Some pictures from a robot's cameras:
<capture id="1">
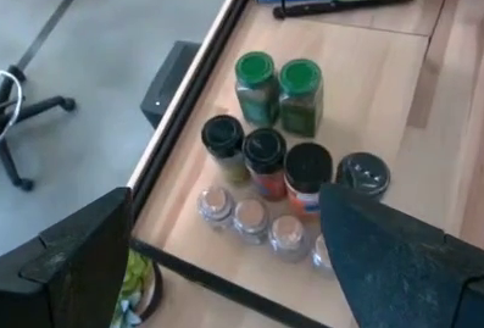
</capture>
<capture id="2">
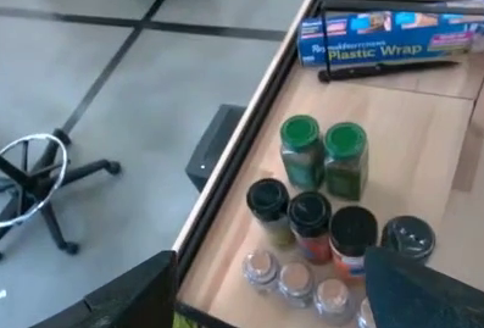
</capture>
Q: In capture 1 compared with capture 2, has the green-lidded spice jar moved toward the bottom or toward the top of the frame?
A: toward the top
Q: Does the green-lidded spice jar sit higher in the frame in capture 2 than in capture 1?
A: no
